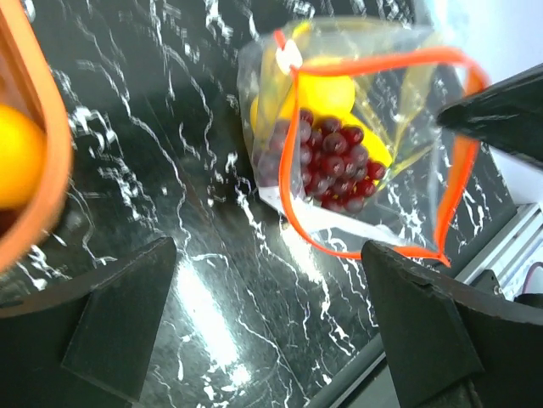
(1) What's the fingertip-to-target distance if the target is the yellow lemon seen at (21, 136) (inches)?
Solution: 6.7 in
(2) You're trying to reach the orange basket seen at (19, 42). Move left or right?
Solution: left
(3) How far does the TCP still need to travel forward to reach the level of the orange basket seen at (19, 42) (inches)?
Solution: 2.9 in
